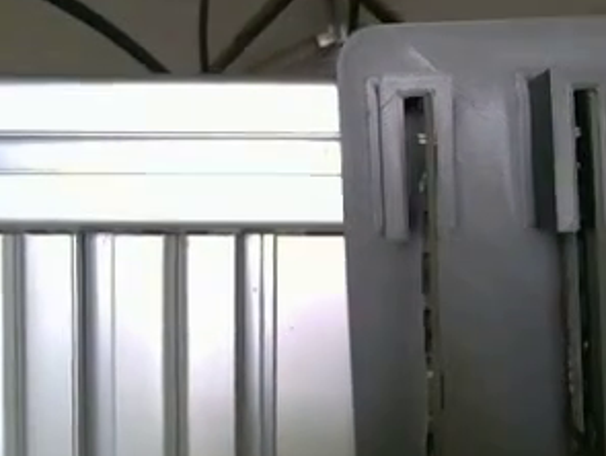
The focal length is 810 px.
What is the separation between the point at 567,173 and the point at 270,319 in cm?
8.1

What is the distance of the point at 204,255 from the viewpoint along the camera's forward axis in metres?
0.205

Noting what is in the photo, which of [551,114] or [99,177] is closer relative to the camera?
[551,114]

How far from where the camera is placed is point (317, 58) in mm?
988

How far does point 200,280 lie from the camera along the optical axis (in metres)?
0.205

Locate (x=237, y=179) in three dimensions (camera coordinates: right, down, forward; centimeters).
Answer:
(-1.6, -1.2, 20.2)

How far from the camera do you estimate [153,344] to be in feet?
0.677

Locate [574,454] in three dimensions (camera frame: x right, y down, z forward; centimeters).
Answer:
(6.5, 5.5, 19.1)

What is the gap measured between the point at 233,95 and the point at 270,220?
0.032 m

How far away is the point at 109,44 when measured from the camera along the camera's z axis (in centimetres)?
106.3

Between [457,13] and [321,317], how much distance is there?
0.896 m

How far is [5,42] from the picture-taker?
3.520 ft

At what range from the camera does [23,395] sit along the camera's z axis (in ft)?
0.684

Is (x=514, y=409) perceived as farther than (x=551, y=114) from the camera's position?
Yes

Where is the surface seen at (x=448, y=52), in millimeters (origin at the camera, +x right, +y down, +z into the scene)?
(35, -41, 188)

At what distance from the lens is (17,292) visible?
20.7 cm

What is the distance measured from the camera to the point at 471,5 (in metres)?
1.024

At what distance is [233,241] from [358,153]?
0.039 m

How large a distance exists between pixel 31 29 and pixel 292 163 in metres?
0.967

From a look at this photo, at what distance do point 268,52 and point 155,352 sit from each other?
82.3 centimetres
